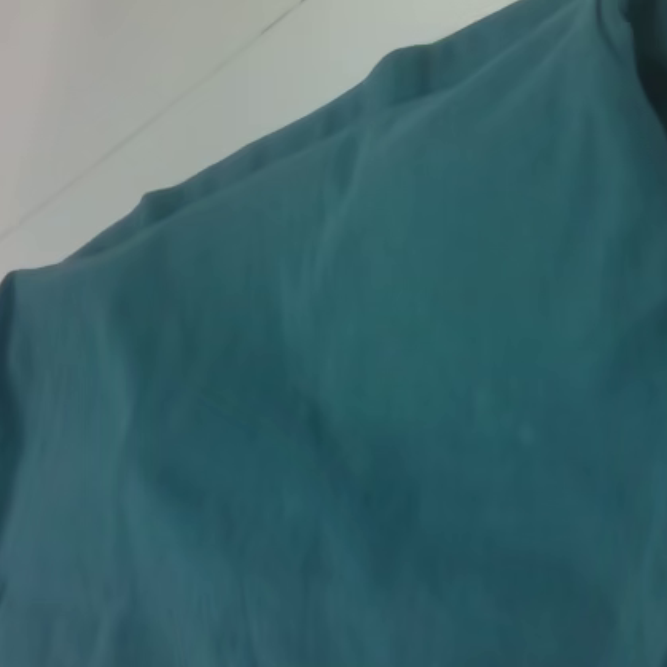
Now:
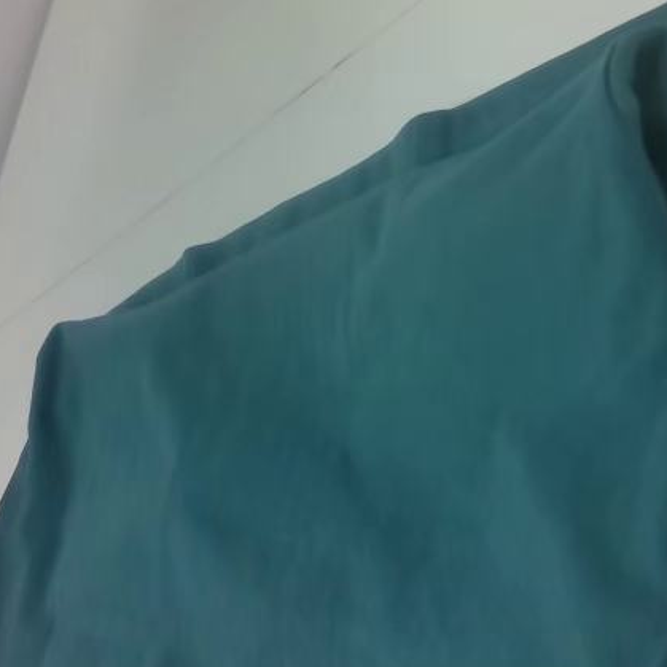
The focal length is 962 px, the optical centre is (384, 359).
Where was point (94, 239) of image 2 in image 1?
[48, 184]
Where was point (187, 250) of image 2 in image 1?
[145, 195]
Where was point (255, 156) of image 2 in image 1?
[218, 96]
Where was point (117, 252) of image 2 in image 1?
[71, 198]
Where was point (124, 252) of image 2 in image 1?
[80, 198]
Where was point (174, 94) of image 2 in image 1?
[131, 30]
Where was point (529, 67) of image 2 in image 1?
out of view
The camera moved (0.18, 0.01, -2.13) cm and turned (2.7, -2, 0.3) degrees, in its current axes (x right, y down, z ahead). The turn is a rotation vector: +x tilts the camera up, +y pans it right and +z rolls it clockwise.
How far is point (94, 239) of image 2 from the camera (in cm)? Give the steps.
Match in image 1: (48, 184)
Lens distortion: small
With the camera's turn undone = (48, 184) rotated by (-2.7, 2, -0.3) degrees = (87, 234)
Parallax in x = 87 - 94 = -7 px, too small to triangulate
Depth by eye ≈ 70.1 cm
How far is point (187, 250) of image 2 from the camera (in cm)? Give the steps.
Match in image 1: (145, 195)
Lens distortion: small
With the camera's turn undone = (145, 195) rotated by (-2.7, 2, -0.3) degrees = (181, 244)
Parallax in x = 181 - 187 = -6 px, too small to triangulate
Depth by eye ≈ 54.8 cm
